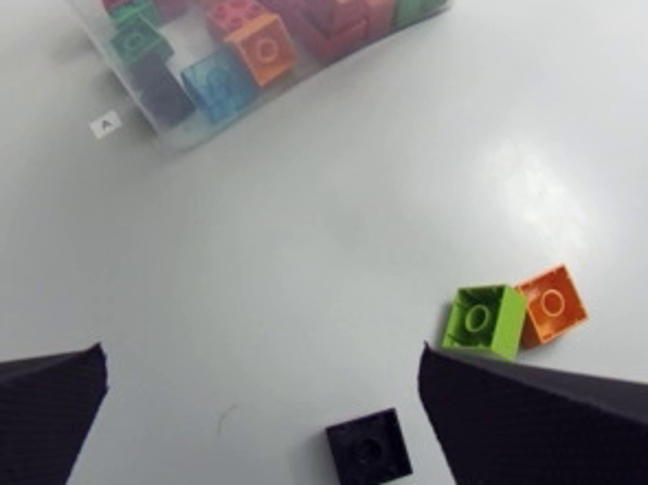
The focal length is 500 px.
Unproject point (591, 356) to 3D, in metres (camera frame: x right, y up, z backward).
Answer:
(0.147, -0.061, -0.238)

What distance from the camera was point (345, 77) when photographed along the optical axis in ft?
0.964

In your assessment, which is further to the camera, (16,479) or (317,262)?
(317,262)

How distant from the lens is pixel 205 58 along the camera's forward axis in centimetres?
21.7

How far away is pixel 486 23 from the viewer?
315mm

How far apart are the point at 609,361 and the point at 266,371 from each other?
0.610 feet

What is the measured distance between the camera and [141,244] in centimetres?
25.5

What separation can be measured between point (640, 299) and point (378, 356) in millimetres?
162

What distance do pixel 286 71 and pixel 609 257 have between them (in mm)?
216

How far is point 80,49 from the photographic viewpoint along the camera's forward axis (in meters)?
0.303

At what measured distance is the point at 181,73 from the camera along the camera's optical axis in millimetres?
216

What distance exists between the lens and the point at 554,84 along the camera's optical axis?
298 millimetres

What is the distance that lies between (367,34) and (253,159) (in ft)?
0.352

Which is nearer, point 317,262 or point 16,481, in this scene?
point 16,481

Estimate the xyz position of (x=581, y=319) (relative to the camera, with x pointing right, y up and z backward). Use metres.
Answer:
(0.130, -0.038, -0.224)

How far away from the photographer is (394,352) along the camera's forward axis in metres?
0.239

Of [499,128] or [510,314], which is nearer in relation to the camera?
[510,314]

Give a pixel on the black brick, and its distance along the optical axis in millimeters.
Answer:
(367, 450), 203 millimeters
